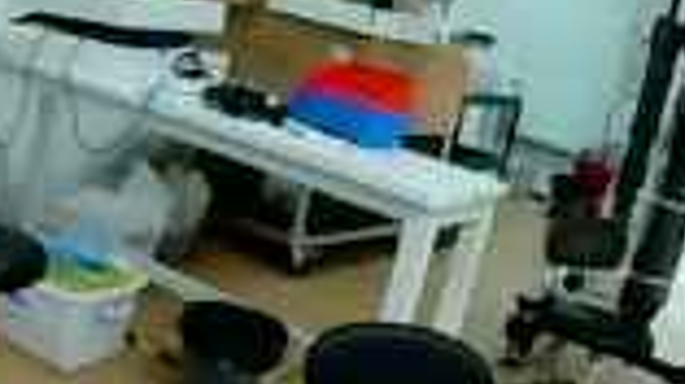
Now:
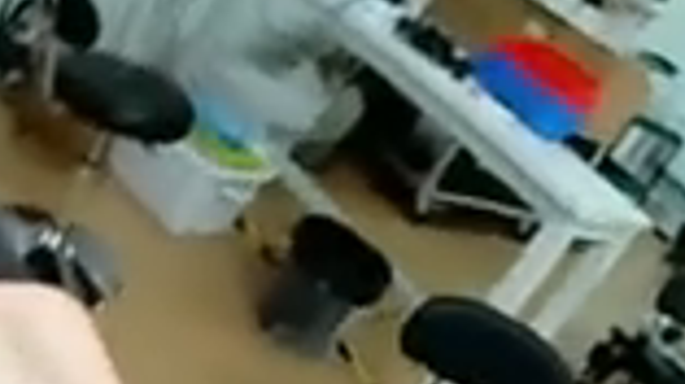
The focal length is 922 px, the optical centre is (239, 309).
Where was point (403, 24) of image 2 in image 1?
[210, 93]
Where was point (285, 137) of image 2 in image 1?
[144, 242]
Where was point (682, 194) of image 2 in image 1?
[542, 149]
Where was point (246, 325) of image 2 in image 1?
out of view
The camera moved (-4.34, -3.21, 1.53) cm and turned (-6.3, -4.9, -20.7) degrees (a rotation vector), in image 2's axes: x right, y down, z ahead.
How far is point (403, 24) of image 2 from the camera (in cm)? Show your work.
Same point in image 1: (210, 93)
Lens distortion: too large to triangulate
Depth by eye ≈ 206.6 cm
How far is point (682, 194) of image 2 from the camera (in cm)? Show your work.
Same point in image 1: (542, 149)
Lens distortion: too large to triangulate
Depth by eye ≈ 428.5 cm
